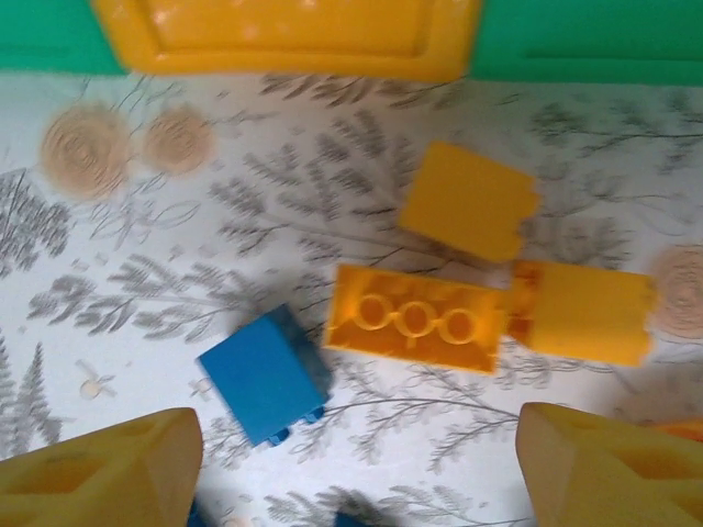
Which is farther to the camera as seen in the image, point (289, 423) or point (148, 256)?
point (148, 256)

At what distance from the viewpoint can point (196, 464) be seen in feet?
0.298

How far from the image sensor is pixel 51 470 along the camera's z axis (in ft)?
0.225

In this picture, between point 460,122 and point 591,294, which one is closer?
point 591,294

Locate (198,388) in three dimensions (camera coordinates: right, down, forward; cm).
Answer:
(-6.8, 5.4, 18.6)

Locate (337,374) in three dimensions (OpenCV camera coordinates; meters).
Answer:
(-0.007, 0.047, 0.182)

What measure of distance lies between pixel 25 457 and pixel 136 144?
148 mm

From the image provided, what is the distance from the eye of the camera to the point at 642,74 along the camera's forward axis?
0.459ft

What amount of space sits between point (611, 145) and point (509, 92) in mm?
47

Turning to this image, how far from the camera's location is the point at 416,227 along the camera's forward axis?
148 mm

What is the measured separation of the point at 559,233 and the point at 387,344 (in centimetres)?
8.5

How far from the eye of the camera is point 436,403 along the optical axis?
180 millimetres

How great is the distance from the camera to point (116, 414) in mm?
188

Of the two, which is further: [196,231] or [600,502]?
[196,231]

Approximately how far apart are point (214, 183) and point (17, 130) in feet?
0.305

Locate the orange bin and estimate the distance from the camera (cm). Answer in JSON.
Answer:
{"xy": [287, 37], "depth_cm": 14.2}

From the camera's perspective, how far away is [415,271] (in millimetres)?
179

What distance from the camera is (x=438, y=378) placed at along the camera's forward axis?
17.9cm

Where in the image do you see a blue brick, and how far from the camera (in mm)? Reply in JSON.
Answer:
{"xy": [264, 373], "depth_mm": 152}
